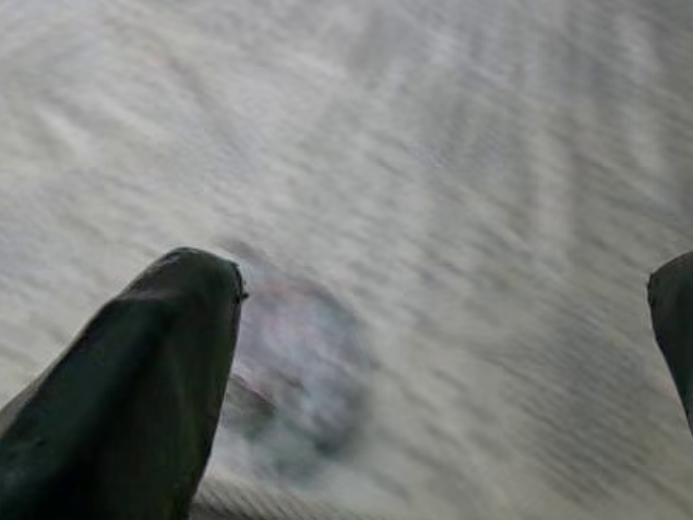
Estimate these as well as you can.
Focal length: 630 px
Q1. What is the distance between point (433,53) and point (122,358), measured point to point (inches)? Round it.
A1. 17 in.

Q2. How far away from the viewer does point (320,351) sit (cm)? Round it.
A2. 27 cm.

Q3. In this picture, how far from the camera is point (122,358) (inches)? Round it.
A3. 3 in.

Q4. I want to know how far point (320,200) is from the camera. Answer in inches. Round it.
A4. 14 in.

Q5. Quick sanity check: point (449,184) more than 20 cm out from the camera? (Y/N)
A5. Y.

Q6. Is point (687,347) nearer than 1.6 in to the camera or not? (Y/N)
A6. N.

